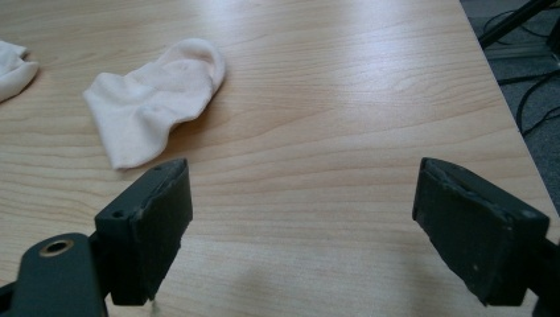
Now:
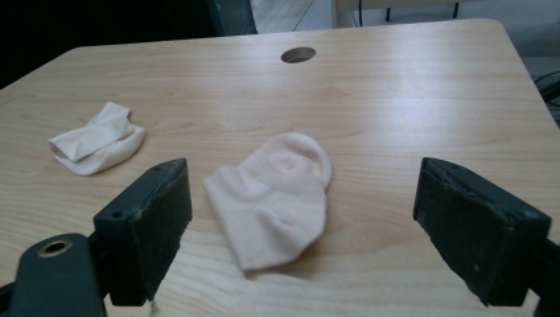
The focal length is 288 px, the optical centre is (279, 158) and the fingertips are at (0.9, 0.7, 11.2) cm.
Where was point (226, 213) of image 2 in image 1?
[103, 117]
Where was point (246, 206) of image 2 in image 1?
[125, 108]
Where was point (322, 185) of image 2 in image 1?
[211, 80]
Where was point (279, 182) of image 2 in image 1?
[164, 82]
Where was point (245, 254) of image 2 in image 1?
[118, 152]
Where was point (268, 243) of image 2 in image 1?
[145, 140]
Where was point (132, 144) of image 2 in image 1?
[20, 76]
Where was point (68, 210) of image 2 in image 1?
out of view
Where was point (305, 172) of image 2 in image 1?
[197, 73]
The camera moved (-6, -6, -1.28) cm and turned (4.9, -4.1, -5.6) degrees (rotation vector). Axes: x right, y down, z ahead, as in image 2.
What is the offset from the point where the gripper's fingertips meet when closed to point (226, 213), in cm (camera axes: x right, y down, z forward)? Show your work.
Same point in image 1: (103, 117)
Lens distortion: small
With the camera's turn undone = (103, 117) rotated by (-4.9, 4.1, 5.6) degrees = (135, 128)
Parallax in x = 135 − 226 = -91 px
Pixels from centre = 135 − 279 = -144 px
Depth = (focal length × move right − pixels from centre × move ahead) / parallax = (288 × (-6) − (-144) × (-1.28)) / (-91) = (-1728 − 184.32) / (-91) = -1912.32 / (-91) = 21.0 cm
Right of the camera = (x − centre x) × depth / focal length = (226 − 279) × 21.0 / 288 = -3.9 cm
Down from the camera = (y − centre y) × depth / focal length = (213 − 158) × 21.0 / 288 = 4.0 cm
Offset = (right, down, depth) − fingertips = (-3.9, 4.0, 21.0) − (0.9, 0.7, 11.2) = (-4.8, 3.3, 9.8) cm
Would closing now pinch that exact spot? no
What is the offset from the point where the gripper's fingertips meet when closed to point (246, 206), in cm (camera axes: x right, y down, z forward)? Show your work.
Same point in image 1: (125, 108)
Lens distortion: small
With the camera's turn undone = (125, 108) rotated by (-4.9, 4.1, 5.6) degrees = (156, 121)
Parallax in x = 156 − 246 = -90 px
Pixels from centre = 156 − 279 = -123 px
Depth = (focal length × move right − pixels from centre × move ahead) / parallax = (288 × (-6) − (-123) × (-1.28)) / (-90) = (-1728 − 157.44) / (-90) = -1885.44 / (-90) = 20.9 cm
Right of the camera = (x − centre x) × depth / focal length = (246 − 279) × 20.9 / 288 = -2.4 cm
Down from the camera = (y − centre y) × depth / focal length = (206 − 158) × 20.9 / 288 = 3.5 cm
Offset = (right, down, depth) − fingertips = (-2.4, 3.5, 20.9) − (0.9, 0.7, 11.2) = (-3.3, 2.8, 9.7) cm
Would closing now pinch that exact spot? no
